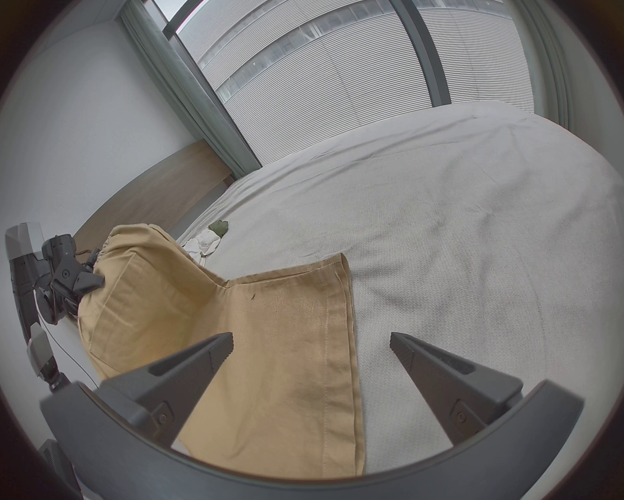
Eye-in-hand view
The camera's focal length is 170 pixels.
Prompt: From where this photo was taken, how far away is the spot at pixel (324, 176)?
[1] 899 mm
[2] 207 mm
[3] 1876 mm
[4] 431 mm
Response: [4] 431 mm

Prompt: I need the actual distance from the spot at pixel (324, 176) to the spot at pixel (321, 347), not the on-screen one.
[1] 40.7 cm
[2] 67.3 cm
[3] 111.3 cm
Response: [1] 40.7 cm

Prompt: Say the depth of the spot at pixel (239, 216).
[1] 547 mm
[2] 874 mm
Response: [1] 547 mm

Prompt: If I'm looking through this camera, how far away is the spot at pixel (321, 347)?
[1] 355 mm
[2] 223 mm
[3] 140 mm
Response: [3] 140 mm

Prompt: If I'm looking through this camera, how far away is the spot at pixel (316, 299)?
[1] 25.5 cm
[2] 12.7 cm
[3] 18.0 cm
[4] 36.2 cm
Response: [3] 18.0 cm

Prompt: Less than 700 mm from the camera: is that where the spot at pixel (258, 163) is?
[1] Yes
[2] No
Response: [2] No

